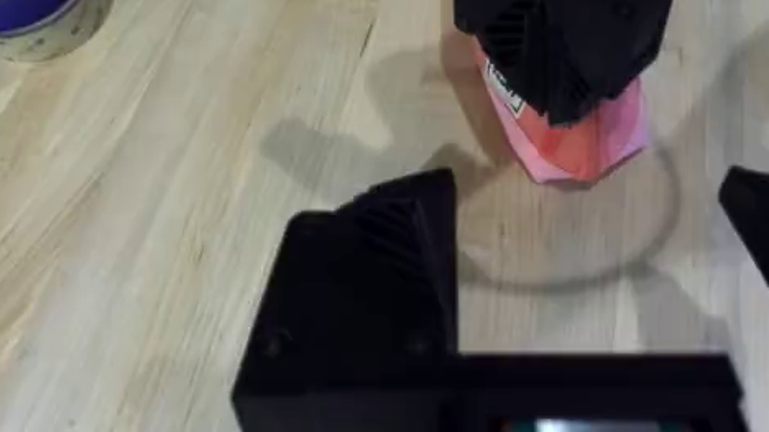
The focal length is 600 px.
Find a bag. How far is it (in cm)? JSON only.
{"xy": [590, 145], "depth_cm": 31.4}
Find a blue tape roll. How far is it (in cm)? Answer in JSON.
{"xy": [12, 10], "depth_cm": 38.7}
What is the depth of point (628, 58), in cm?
22.7
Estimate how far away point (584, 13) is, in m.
0.227
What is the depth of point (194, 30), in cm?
42.6
